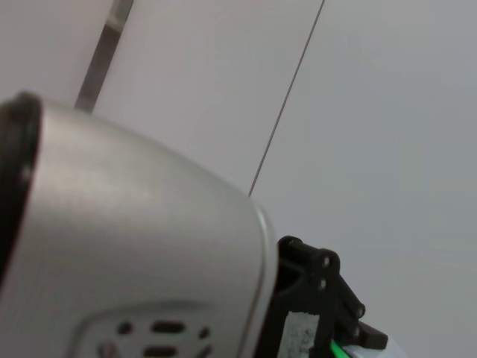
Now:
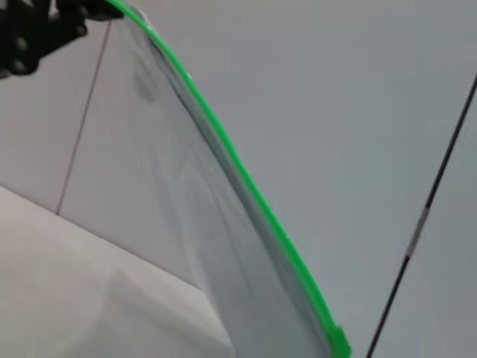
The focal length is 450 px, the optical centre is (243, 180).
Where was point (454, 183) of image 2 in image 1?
out of view
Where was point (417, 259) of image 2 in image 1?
out of view
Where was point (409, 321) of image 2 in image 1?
out of view
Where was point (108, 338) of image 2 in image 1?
out of view
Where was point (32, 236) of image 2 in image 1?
out of view
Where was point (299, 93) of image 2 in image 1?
[449, 265]
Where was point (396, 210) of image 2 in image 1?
out of view
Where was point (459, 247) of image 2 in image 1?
out of view
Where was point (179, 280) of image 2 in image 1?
out of view
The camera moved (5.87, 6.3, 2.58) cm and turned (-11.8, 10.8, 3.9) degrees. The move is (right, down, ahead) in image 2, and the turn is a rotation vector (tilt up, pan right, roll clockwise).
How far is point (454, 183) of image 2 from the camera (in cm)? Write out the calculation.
In image 1: out of view, so can't triangulate
Depth by eye ≈ 40.0 cm
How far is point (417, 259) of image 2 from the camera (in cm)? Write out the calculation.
In image 1: out of view, so can't triangulate
Depth by eye ≈ 41.3 cm
